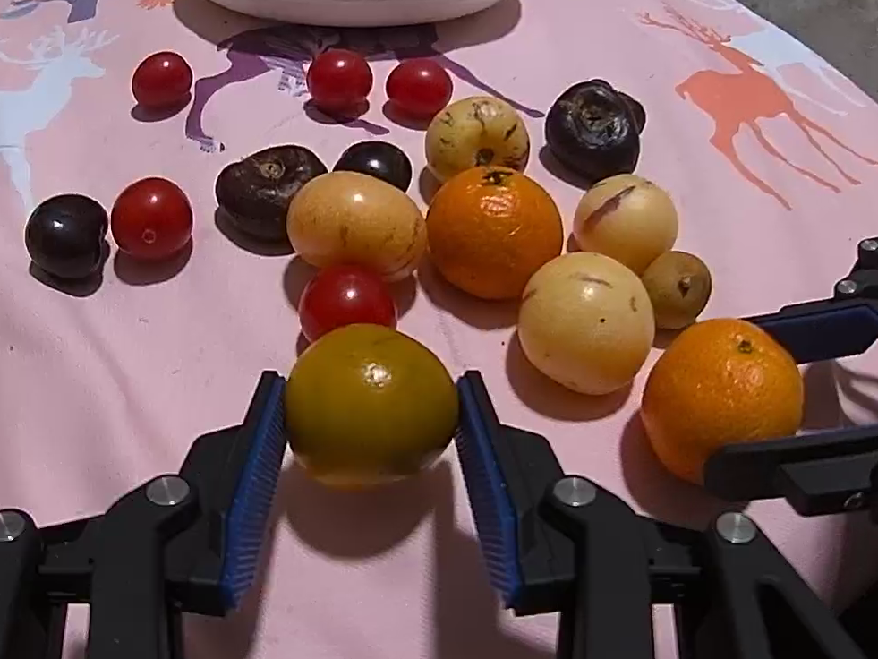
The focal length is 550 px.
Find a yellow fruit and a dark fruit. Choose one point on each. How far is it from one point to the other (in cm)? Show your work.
Yellow fruit: pixel (369, 399), depth ≈ 10.4 cm
Dark fruit: pixel (259, 185), depth ≈ 19.2 cm
Gap in the image plane ≈ 6.5 cm
Depth gap = 19.2 − 10.4 = 8.8 cm
Total distance = √(gap in the image plane² + depth gap²) = √(6.5² + 8.8²) = 10.9 cm
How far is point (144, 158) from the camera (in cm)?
23.2
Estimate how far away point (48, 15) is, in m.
0.36
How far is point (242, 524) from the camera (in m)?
0.07
